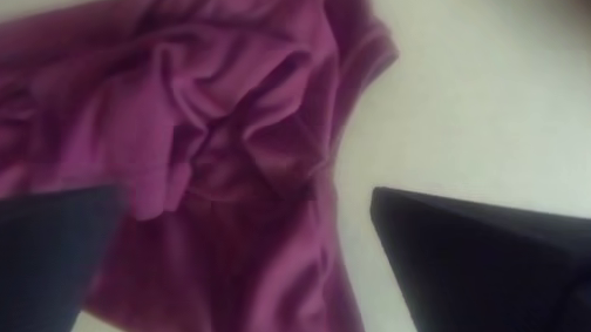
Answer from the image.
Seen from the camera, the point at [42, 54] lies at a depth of 243 mm.
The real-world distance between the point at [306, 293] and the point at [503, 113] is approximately 152 mm.
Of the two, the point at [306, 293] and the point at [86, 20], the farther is the point at [86, 20].
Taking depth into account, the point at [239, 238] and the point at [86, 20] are 187 mm apart.
